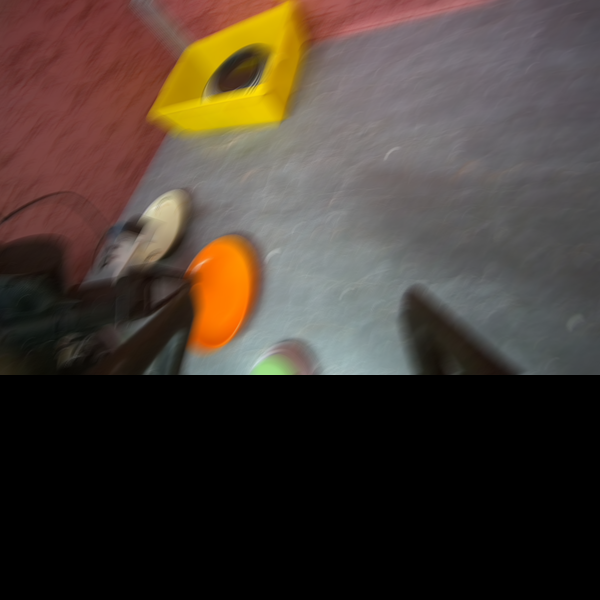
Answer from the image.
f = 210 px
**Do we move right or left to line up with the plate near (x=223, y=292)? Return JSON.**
{"estimate": "left"}

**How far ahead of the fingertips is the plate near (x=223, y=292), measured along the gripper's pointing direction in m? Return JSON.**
{"estimate_m": 0.18}

